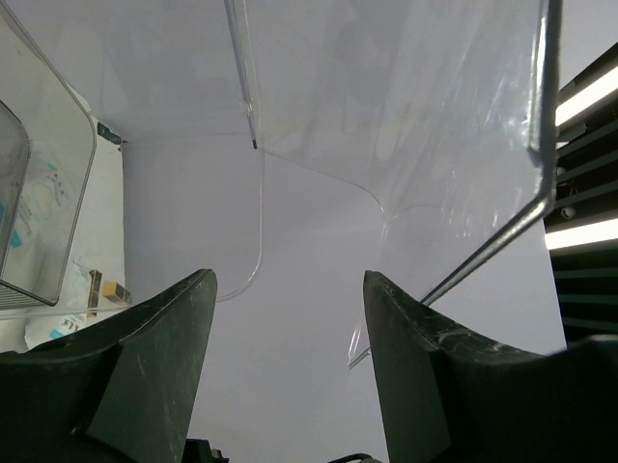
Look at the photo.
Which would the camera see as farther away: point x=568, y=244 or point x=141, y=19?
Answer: point x=568, y=244
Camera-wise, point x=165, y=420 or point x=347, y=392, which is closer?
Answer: point x=165, y=420
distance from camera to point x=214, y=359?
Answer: 81.4 cm
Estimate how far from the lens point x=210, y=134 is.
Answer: 85.2 cm
